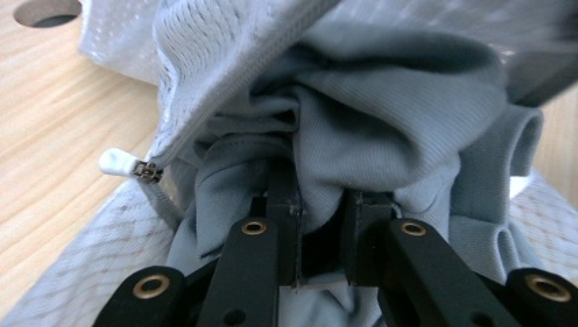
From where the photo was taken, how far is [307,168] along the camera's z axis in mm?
77

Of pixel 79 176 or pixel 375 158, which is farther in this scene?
pixel 79 176

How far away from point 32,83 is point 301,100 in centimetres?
22.1

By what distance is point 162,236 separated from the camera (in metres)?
0.147

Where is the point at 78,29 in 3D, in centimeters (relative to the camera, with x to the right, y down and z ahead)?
(-17.1, -10.9, 23.8)

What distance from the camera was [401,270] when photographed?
6.1cm

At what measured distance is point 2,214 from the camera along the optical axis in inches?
5.97

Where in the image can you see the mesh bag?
[225, 41]

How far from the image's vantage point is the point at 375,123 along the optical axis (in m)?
0.073

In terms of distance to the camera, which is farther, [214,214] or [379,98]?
[214,214]

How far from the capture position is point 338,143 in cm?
7.5

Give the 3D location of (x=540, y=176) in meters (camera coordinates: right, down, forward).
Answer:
(0.171, 0.009, 0.199)

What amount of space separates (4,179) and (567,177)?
1.155 ft

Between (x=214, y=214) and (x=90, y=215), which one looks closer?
(x=214, y=214)

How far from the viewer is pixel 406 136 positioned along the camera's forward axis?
67mm

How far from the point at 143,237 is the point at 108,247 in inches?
0.76

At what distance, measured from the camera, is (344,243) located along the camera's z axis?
8.1cm
